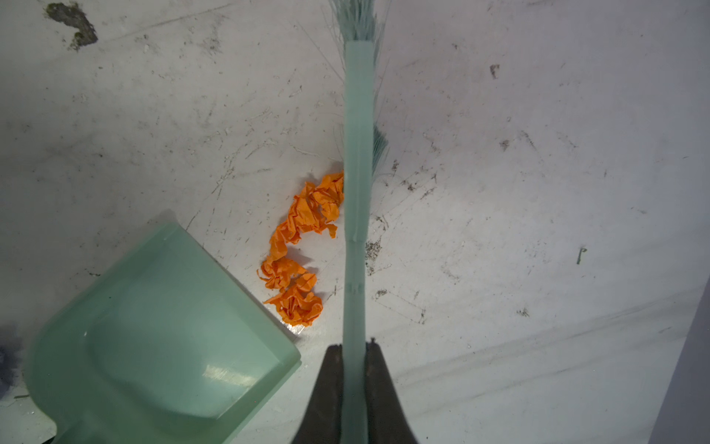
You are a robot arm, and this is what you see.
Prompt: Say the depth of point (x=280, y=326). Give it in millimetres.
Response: around 208 millimetres

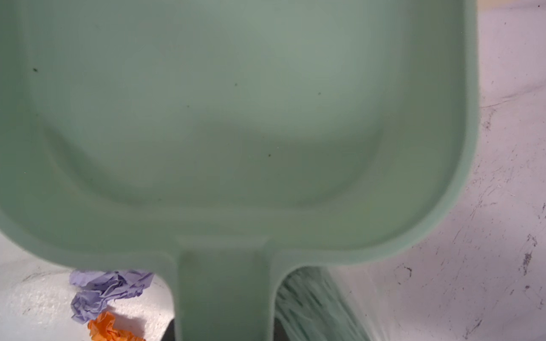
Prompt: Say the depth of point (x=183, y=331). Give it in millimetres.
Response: around 69 millimetres

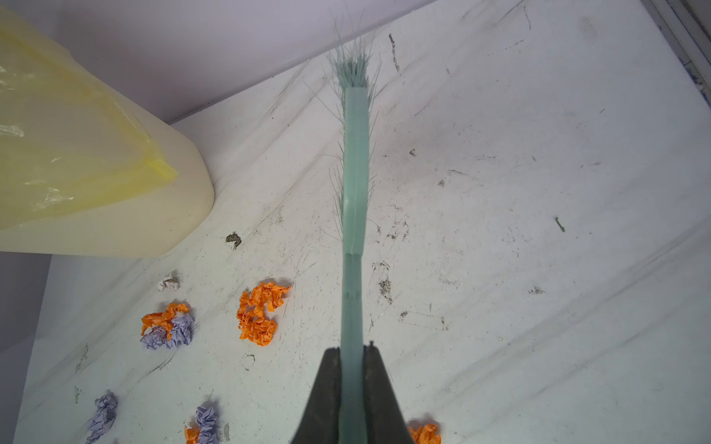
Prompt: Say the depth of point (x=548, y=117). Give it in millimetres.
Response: around 299 millimetres

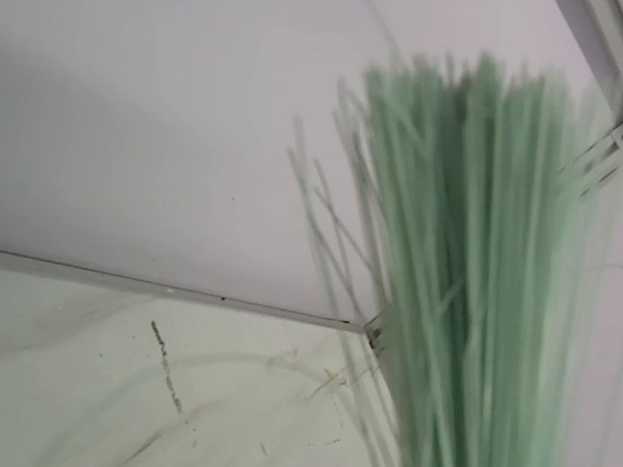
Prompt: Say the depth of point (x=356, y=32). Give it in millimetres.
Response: around 421 millimetres

